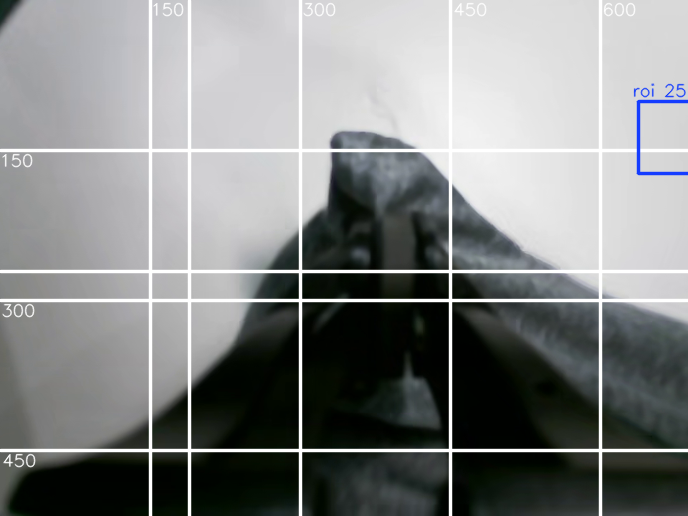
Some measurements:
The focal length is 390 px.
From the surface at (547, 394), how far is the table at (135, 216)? 179 mm
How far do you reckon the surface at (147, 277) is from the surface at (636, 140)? 283 mm
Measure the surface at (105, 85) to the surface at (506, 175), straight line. 206 mm
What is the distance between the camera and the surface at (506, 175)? 208 mm
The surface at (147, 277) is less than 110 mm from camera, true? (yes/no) No
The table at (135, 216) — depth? 182 mm
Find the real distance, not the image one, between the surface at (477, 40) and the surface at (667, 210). 154 mm
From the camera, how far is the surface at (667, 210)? 215 mm
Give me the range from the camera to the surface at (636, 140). 226 mm
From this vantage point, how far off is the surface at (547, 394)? 59 mm
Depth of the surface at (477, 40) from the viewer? 231 mm
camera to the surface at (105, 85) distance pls 197 mm
